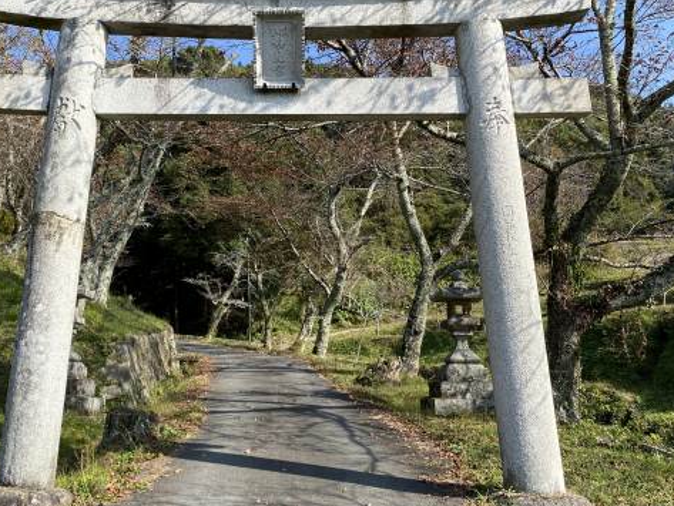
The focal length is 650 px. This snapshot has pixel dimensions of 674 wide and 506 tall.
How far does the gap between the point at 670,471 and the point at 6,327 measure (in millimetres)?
10182

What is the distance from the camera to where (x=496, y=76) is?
20.5 feet

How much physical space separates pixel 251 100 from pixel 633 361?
14.6 m

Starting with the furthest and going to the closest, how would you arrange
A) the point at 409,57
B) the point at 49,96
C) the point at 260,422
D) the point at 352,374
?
the point at 352,374 > the point at 409,57 > the point at 260,422 > the point at 49,96

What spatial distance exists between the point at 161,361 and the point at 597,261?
9.99 metres

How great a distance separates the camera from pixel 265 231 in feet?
95.9

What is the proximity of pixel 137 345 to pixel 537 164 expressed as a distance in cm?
837

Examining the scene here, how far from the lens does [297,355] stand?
75.7ft

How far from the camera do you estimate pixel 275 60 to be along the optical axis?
6.22m

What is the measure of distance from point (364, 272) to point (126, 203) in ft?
44.2

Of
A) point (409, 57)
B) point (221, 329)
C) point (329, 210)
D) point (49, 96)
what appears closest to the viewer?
point (49, 96)

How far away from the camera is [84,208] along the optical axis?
5.75 metres

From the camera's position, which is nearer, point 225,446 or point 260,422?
point 225,446

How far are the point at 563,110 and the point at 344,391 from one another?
874cm

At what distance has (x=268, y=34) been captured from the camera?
6.28 meters

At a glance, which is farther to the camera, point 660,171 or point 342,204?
point 342,204

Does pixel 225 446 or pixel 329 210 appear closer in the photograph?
pixel 225 446

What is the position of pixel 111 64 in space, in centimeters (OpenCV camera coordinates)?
(-225, -188, 624)

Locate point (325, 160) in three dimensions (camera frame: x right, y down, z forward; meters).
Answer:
(-0.35, -2.72, 18.98)

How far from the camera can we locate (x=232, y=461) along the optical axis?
7305mm

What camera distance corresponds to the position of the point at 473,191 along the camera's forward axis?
6.29 metres

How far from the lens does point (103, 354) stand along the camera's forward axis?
11886 mm

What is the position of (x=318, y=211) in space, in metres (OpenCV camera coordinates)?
(-0.71, -1.52, 23.80)
